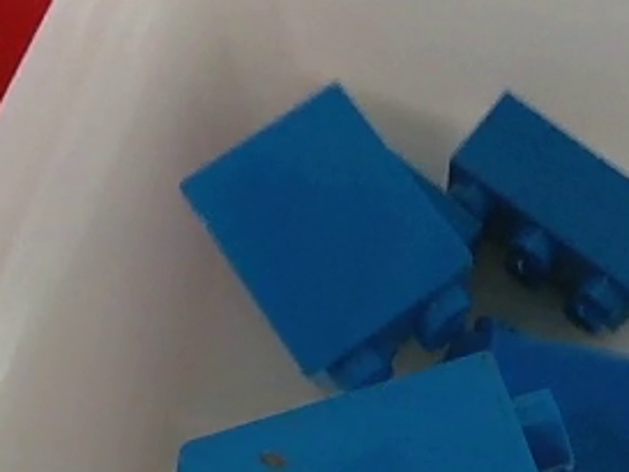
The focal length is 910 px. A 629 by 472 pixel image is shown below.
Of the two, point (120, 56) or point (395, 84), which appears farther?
point (395, 84)

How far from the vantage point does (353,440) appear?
3.71 inches

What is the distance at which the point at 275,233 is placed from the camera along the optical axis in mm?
144

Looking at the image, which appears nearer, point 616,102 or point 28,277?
point 28,277

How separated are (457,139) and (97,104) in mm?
94

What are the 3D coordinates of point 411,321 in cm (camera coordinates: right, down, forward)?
(1.5, 1.3, 14.3)

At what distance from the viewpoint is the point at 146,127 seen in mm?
145

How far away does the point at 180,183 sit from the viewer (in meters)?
0.164

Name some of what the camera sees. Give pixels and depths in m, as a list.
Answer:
- blue bricks (570, 208): 0.173 m

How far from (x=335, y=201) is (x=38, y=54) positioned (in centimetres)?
5.2

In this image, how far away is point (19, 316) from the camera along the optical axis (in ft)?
0.436

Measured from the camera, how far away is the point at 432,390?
0.321 ft

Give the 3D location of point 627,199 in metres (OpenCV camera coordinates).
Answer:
(0.061, -0.007, 0.172)

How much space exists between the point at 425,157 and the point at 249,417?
71mm

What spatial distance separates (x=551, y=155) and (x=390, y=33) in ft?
0.132

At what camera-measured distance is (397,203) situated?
0.470 ft

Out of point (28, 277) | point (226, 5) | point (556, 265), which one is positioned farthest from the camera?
point (556, 265)

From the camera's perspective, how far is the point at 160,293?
176 mm
